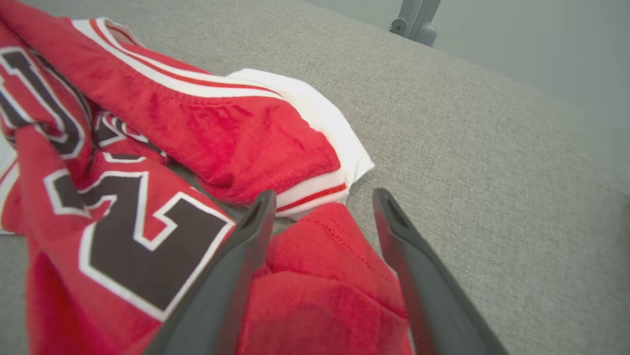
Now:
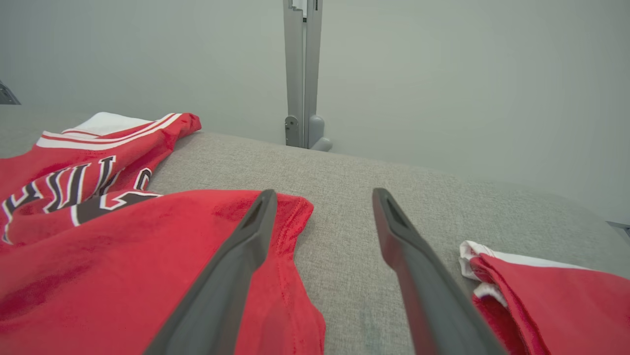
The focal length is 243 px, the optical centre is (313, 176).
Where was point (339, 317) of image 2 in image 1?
[521, 222]
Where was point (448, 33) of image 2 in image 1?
out of view
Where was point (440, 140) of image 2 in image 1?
[577, 86]
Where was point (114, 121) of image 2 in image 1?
out of view
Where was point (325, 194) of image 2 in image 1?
[492, 103]
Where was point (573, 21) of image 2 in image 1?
out of view
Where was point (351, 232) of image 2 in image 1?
[526, 149]
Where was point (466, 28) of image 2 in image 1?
out of view
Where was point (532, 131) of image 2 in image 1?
out of view
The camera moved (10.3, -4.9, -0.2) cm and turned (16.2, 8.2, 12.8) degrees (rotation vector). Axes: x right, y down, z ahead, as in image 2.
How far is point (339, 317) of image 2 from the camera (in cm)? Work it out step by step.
In image 1: (521, 222)
Lens distortion: small
With the camera's turn undone = (521, 222) rotated by (-16.2, -8.2, -12.8) degrees = (490, 245)
Parallax in x = 490 - 339 = 151 px
Pixels from centre = 490 - 313 = 177 px
Depth = (focal length * move right - pixels from centre * move ahead) / parallax = (243 * 10.3 - 177 * (-0.2)) / 151 = (2502.9 - (-35.4)) / 151 = 2538.3 / 151 = 16.8 cm
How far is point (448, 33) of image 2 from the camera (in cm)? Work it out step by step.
In image 1: out of view, so can't triangulate
Estimated depth ~ 38.1 cm
